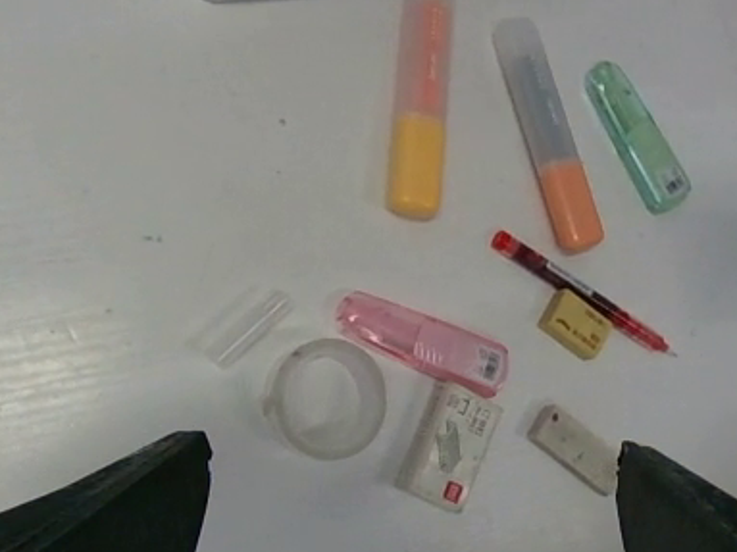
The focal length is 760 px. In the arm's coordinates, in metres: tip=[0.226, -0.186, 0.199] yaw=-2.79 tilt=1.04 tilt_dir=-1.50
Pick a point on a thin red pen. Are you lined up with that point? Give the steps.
Thin red pen: at (522, 254)
Where the gripper would land, going straight down: (236, 450)
Error right in the image ≈ 0.133 m
Error up in the image ≈ 0.095 m
Image right, in the arm's axes = (cos(yaw), sin(yaw)) = (cos(-2.79), sin(-2.79)) = (-0.939, -0.344)
Image up, in the arm's axes = (-sin(yaw), cos(yaw)) = (0.344, -0.939)
Move = error right × image right + error up × image up = 0.133 × (-0.939, -0.344) + 0.095 × (0.344, -0.939) = (-0.092, -0.135) m
New position = tip + move = (0.226, -0.186) + (-0.092, -0.135) = (0.134, -0.321) m
Distance to move = √((-0.092)² + (-0.135)²) = 0.163 m
Lined up (within 0.02 m)? 0.163 ≥ 0.02, so no
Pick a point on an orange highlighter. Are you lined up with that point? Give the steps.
Orange highlighter: at (518, 39)
Where the gripper would land, going straight down: (236, 450)
Error right in the image ≈ 0.127 m
Error up in the image ≈ 0.202 m
Image right, in the arm's axes = (cos(yaw), sin(yaw)) = (cos(-2.79), sin(-2.79)) = (-0.939, -0.344)
Image up, in the arm's axes = (-sin(yaw), cos(yaw)) = (0.344, -0.939)
Move = error right × image right + error up × image up = 0.127 × (-0.939, -0.344) + 0.202 × (0.344, -0.939) = (-0.050, -0.233) m
New position = tip + move = (0.226, -0.186) + (-0.050, -0.233) = (0.176, -0.419) m
Distance to move = √((-0.050)² + (-0.233)²) = 0.238 m
Lined up (within 0.02 m)? 0.238 ≥ 0.02, so no
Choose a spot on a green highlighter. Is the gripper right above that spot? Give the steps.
Green highlighter: at (651, 162)
Where the gripper would land, going straight down: (236, 450)
Error right in the image ≈ 0.207 m
Error up in the image ≈ 0.151 m
Image right, in the arm's axes = (cos(yaw), sin(yaw)) = (cos(-2.79), sin(-2.79)) = (-0.939, -0.344)
Image up, in the arm's axes = (-sin(yaw), cos(yaw)) = (0.344, -0.939)
Move = error right × image right + error up × image up = 0.207 × (-0.939, -0.344) + 0.151 × (0.344, -0.939) = (-0.142, -0.213) m
New position = tip + move = (0.226, -0.186) + (-0.142, -0.213) = (0.084, -0.399) m
Distance to move = √((-0.142)² + (-0.213)²) = 0.256 m
Lined up (within 0.02 m)? 0.256 ≥ 0.02, so no
